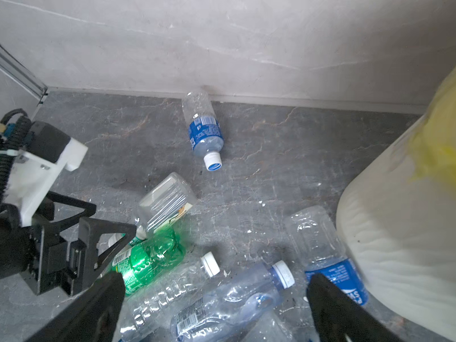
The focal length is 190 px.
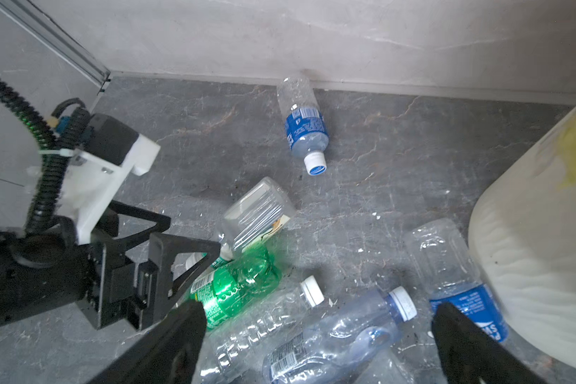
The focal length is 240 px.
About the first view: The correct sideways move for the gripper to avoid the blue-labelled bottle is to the left.
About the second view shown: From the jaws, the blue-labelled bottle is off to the right as seen in the photo.
